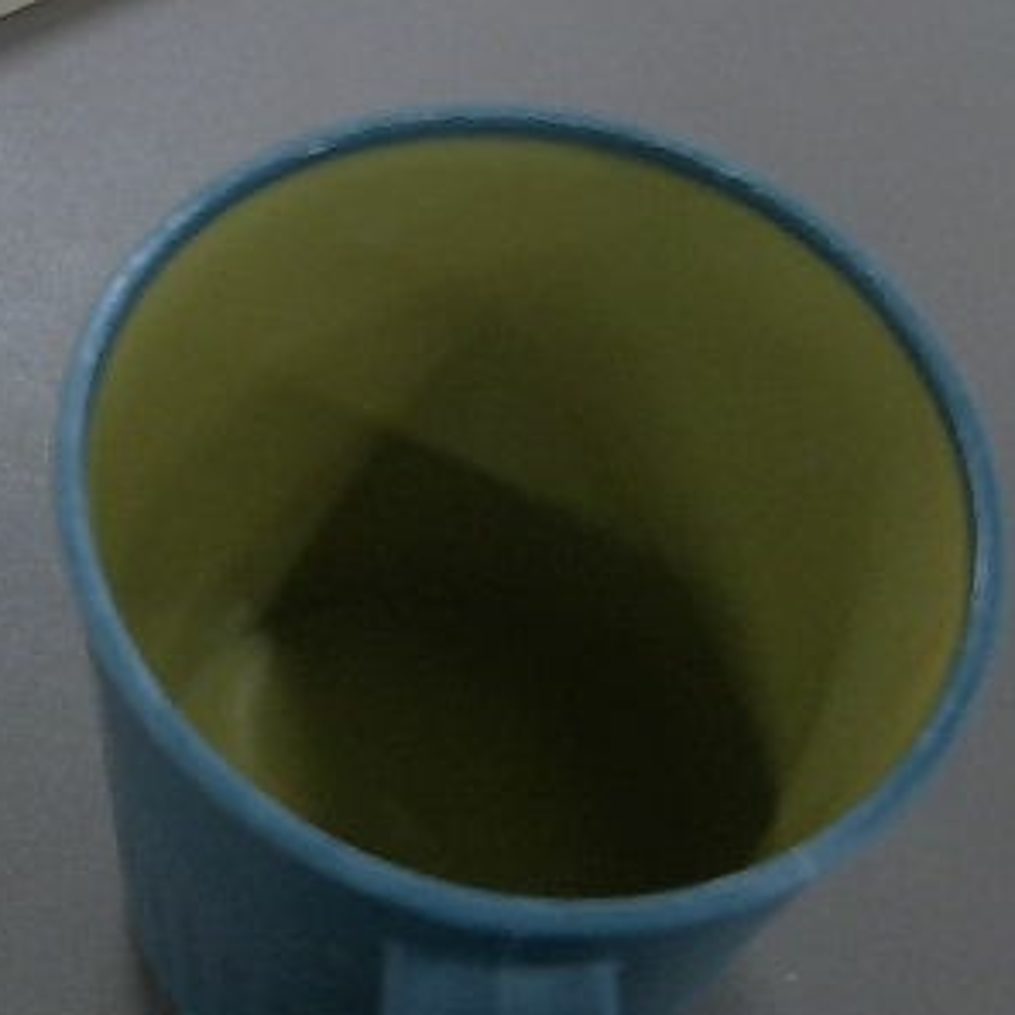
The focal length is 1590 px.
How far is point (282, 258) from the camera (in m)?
0.163
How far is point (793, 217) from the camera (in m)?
0.154
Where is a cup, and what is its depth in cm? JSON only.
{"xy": [526, 498], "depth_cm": 20.3}
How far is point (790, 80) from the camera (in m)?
0.309
